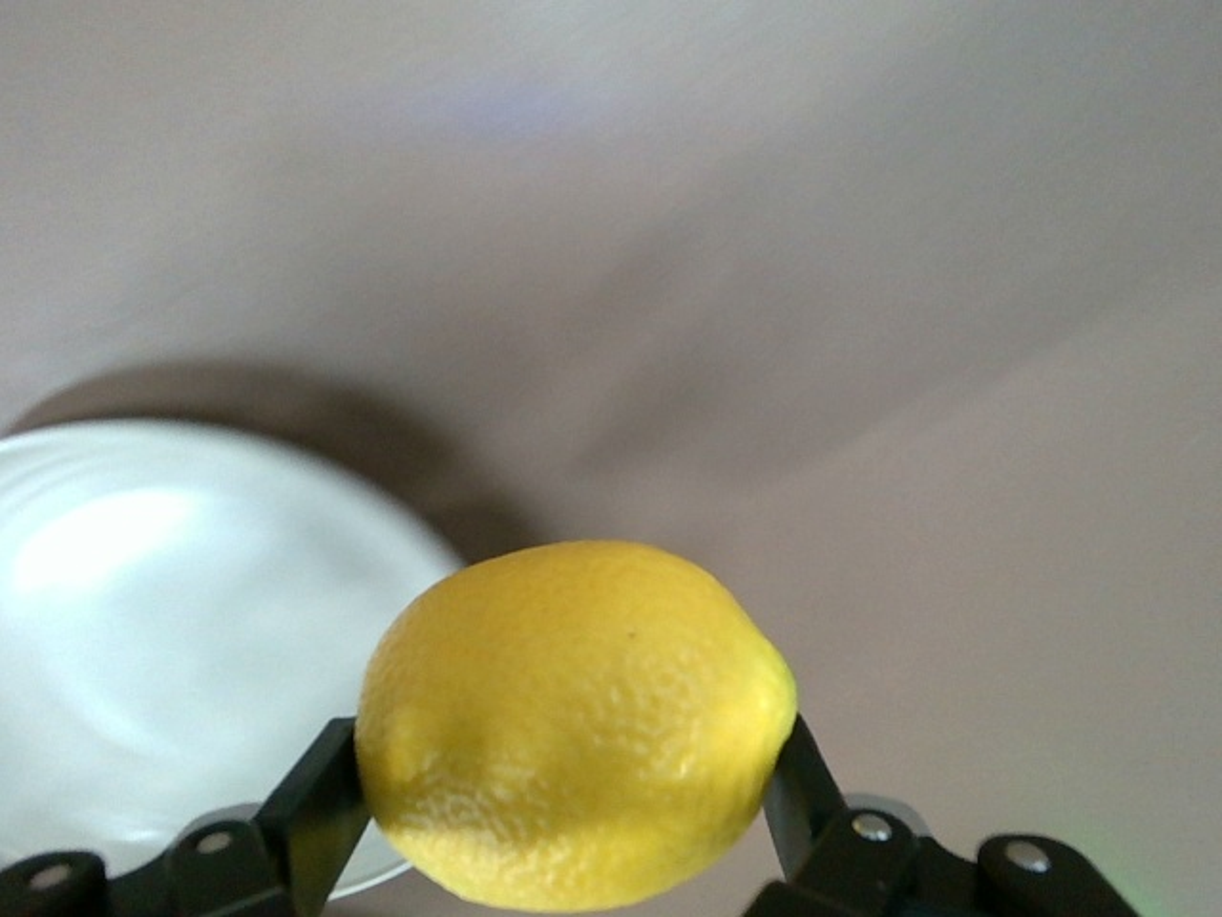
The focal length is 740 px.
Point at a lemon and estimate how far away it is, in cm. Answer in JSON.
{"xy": [575, 717], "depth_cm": 11.4}
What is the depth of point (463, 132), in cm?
18.4
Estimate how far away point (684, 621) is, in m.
0.126
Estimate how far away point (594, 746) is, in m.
0.112
